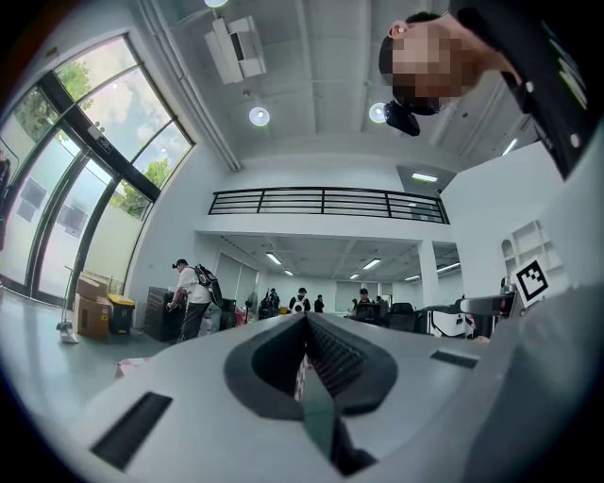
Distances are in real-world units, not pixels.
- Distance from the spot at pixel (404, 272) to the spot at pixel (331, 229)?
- 5.00m.
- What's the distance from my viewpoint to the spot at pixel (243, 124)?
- 3.52m.
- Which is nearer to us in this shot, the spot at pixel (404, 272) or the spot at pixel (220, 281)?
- The spot at pixel (220, 281).
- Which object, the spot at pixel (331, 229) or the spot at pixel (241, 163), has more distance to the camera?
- The spot at pixel (241, 163).
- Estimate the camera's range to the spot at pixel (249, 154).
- 3.99m.
